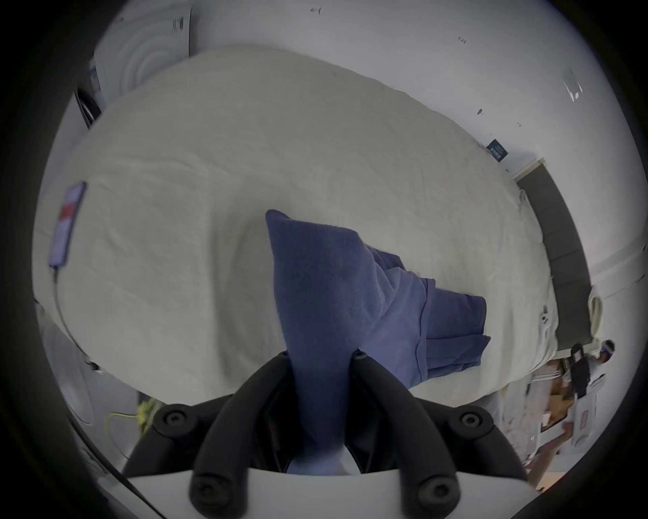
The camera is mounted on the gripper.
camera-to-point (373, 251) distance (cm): 25.4
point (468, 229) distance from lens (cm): 36.7
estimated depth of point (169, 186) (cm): 20.1
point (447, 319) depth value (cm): 25.4
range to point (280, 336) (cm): 19.7
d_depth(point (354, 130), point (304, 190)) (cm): 8.4
